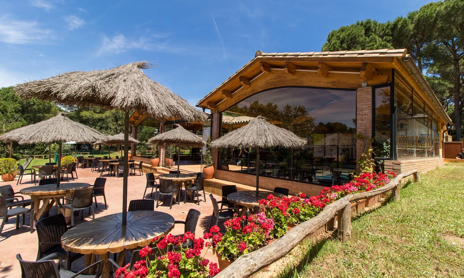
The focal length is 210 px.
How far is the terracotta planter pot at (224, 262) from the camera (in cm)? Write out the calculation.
Opposite edges: (216, 253), (232, 262)
True size ~ 24.2 cm
Size in pixels = sqrt((232 - 216)**2 + (262 - 253)**2) = 18 px
Distance = focal length * true size / size in pixels = 210 * 24.2 / 18 = 282.3 cm
